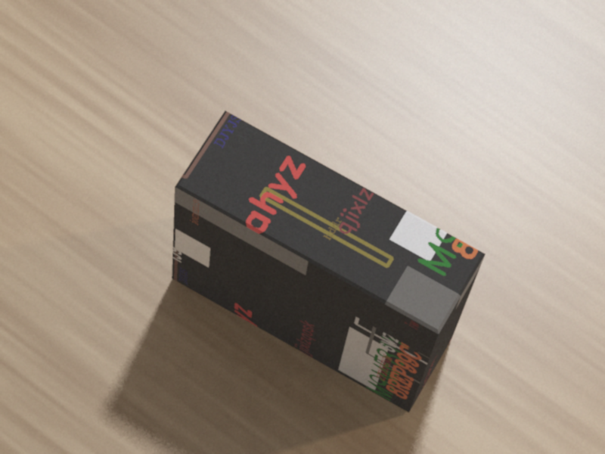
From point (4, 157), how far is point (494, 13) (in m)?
0.163

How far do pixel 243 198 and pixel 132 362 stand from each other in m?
0.081

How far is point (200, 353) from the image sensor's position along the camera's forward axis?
0.643m

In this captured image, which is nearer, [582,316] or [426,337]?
[426,337]

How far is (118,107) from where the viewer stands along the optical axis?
2.204 ft

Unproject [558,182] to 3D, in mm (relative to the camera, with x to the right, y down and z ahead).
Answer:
(80, -14, 672)

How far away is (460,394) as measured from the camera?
2.111 feet

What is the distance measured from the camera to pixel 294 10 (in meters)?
0.689

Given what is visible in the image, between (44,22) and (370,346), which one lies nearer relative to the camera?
(370,346)

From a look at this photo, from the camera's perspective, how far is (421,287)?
22.78 inches

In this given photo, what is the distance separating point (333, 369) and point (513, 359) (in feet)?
0.179

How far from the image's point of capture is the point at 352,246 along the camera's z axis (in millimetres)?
582

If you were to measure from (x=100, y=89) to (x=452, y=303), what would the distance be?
0.507ft

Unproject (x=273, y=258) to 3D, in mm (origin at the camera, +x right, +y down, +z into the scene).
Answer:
(-8, 9, 592)

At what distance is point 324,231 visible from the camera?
583mm

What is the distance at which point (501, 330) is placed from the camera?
2.140 feet

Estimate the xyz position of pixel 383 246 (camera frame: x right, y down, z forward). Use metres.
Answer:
(0.022, 0.005, 0.582)

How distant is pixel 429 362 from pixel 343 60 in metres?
0.124

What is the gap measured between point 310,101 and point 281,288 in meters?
0.089

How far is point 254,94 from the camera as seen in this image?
2.219ft
